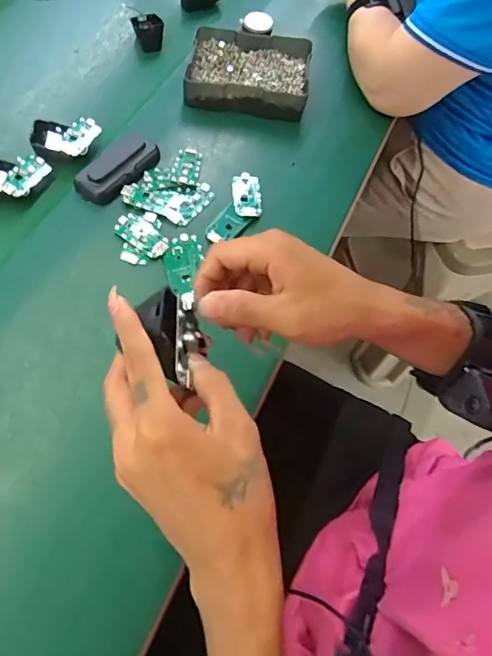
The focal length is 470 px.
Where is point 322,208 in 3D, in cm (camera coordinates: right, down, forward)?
(8.6, -14.1, 55.4)

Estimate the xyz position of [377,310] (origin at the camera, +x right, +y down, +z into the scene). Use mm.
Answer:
(83, -15, 334)

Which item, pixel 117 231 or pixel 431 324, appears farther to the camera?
pixel 117 231

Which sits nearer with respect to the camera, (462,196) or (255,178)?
(255,178)

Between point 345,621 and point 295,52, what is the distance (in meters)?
0.63

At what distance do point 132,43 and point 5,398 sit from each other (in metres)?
0.54

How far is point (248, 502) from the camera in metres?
0.27

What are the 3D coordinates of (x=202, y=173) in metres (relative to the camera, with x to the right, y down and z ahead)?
(-0.053, -0.186, 0.542)

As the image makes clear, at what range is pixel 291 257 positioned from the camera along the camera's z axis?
0.32 meters

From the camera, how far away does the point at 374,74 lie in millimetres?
576

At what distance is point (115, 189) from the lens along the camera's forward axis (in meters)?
0.51

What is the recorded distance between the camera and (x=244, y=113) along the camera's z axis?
587 millimetres

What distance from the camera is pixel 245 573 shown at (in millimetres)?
265

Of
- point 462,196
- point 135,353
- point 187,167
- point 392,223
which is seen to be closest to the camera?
point 135,353

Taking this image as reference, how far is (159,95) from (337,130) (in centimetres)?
24.4

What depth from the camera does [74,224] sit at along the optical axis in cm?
50.5

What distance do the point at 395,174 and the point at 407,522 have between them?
1.654ft

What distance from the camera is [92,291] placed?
1.579ft

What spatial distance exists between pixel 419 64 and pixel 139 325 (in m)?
0.49

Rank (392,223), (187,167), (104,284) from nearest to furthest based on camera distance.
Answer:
(104,284)
(187,167)
(392,223)

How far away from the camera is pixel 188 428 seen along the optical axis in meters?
0.27

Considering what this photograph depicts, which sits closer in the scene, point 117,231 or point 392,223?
point 117,231

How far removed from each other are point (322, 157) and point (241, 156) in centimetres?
9.9
